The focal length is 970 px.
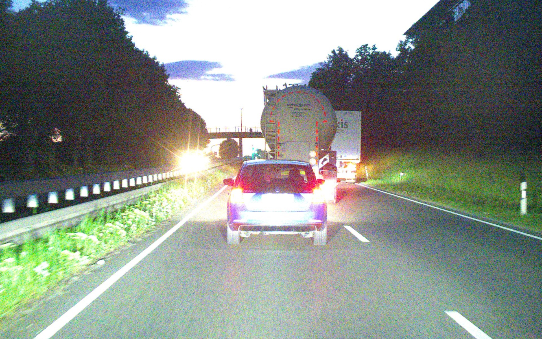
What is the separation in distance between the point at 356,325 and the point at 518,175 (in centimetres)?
2568

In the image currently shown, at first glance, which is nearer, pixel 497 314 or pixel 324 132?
pixel 497 314

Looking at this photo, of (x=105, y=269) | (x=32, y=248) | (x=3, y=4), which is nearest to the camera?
(x=32, y=248)

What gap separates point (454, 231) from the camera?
19942mm

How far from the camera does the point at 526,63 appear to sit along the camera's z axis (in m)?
56.8

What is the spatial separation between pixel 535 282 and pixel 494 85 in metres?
42.5

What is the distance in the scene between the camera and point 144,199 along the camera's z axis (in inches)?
853

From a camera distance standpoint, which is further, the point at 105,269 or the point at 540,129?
the point at 540,129

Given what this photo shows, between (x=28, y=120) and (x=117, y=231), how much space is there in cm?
5369

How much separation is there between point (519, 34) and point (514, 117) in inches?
626

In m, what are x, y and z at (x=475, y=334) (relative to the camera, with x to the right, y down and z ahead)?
(1.78, 1.45, 8.36)

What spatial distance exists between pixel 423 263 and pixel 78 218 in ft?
17.1

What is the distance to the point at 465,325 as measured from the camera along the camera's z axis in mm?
8751

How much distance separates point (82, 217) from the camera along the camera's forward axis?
1500 centimetres

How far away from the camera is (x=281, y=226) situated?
48.9 feet

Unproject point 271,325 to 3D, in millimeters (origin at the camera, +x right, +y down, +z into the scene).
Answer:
(17, 1424, 8680)

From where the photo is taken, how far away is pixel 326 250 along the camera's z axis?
51.1 ft

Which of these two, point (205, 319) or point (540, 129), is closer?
point (205, 319)

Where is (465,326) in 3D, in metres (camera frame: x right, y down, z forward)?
(1.76, 1.43, 8.68)

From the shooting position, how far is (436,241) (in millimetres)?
17731

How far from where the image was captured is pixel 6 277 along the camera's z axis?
9.21m

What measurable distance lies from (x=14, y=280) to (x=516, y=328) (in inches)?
186

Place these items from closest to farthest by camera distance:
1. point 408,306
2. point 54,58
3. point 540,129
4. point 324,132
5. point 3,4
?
point 408,306 → point 324,132 → point 3,4 → point 540,129 → point 54,58
